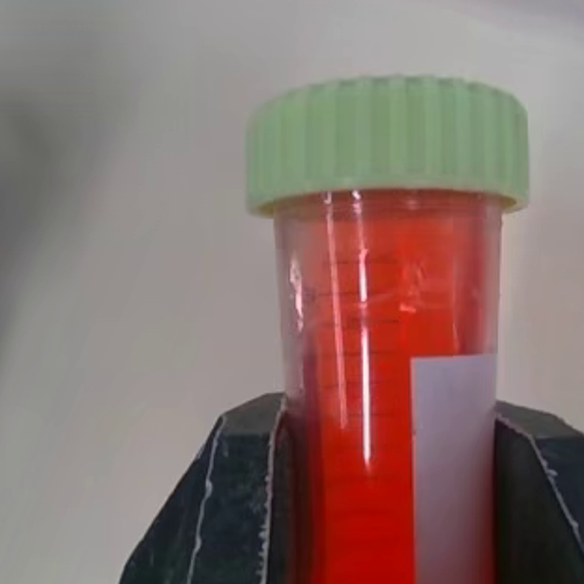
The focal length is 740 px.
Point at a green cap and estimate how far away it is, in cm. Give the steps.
Location: (373, 131)
Edge pixels: (248, 146), (527, 140)
Size in pixels = sqrt((527 - 248)^2 + (146 - 140)^2) = 279 px
True size ≈ 3.2 cm
Distance from the camera = focal length * true size / size in pixels = 740 * 3.2 / 279 = 8.5 cm
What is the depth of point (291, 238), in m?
0.09
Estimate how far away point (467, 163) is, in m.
0.08
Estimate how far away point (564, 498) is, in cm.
6.9
